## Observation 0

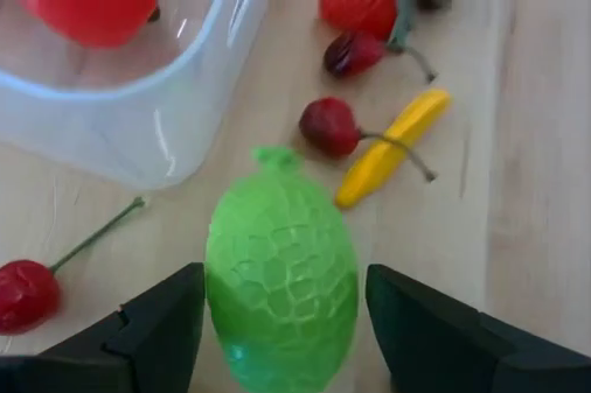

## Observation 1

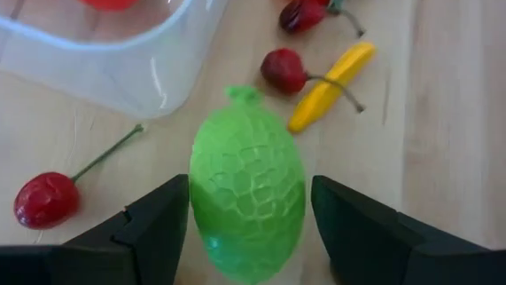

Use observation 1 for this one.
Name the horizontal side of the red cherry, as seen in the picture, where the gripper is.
right
